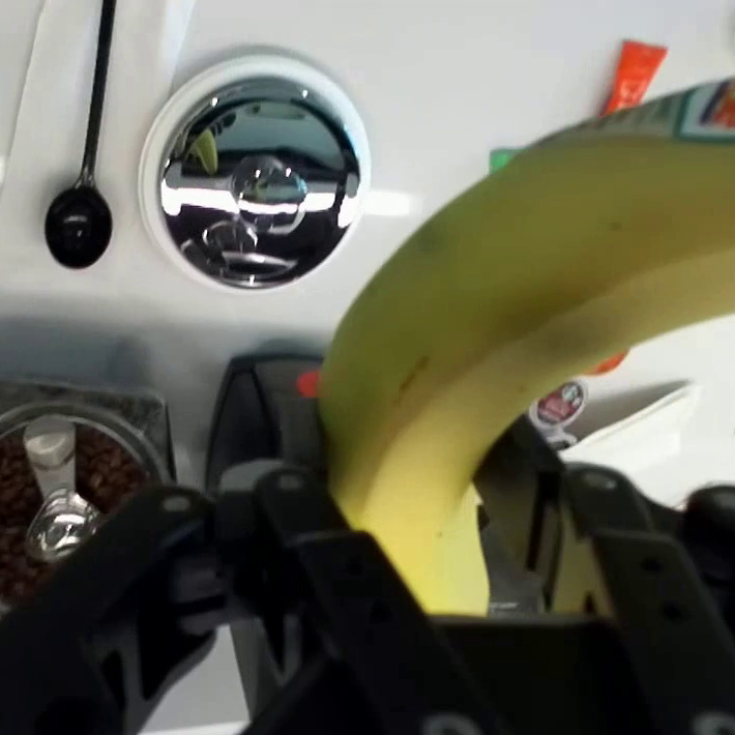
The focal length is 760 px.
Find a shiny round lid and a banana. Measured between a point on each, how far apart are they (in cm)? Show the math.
Shiny round lid: at (265, 158), depth ≈ 46.3 cm
Banana: at (711, 205), depth ≈ 10.4 cm
Gap across the image ≈ 12.3 cm
Depth gap = 46.3 - 10.4 = 35.9 cm
Total distance = sqrt(gap across the image^2 + depth gap^2) = sqrt(12.3^2 + 35.9^2) = 37.9 cm
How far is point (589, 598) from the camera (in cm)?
9.8
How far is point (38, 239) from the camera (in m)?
0.474
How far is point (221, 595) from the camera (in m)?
0.120
